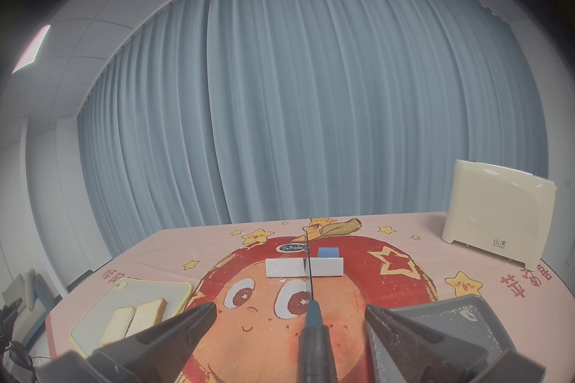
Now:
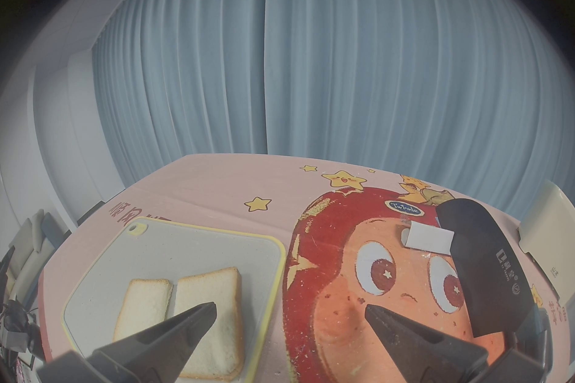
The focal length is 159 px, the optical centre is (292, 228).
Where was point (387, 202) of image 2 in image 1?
[279, 246]
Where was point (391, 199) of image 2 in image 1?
[284, 243]
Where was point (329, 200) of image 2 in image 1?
[234, 255]
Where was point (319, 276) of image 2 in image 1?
[204, 301]
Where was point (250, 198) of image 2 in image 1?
[187, 261]
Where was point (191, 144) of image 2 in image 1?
[168, 217]
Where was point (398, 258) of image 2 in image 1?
[259, 285]
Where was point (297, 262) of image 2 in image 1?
[196, 294]
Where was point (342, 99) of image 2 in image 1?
[280, 162]
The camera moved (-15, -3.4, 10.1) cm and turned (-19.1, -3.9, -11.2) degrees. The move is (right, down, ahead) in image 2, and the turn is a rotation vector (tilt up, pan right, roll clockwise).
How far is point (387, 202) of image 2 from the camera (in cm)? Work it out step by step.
In image 1: (279, 246)
Lens distortion: too large to triangulate
Estimated depth ≈ 22.4 cm
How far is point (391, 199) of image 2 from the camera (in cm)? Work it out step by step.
In image 1: (284, 243)
Lens distortion: too large to triangulate
Estimated depth ≈ 23.1 cm
